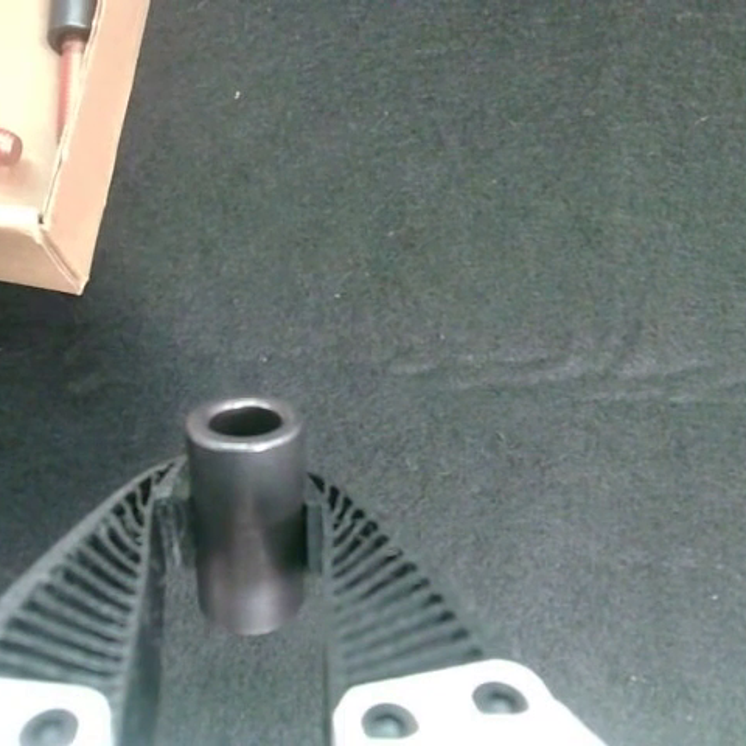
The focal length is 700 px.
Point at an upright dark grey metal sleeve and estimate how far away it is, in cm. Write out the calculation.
Location: (244, 530)
Endpoints: (243, 398), (255, 635)
Apparent span = √((255 - 243)² + (635 - 398)²) = 237 px
Real span ≈ 4.2 cm
Depth = focal length × real span / apparent span = 700 × 4.2 / 237 = 12.4 cm
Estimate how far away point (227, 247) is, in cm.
20.9
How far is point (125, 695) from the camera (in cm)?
7.9
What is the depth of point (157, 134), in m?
0.215
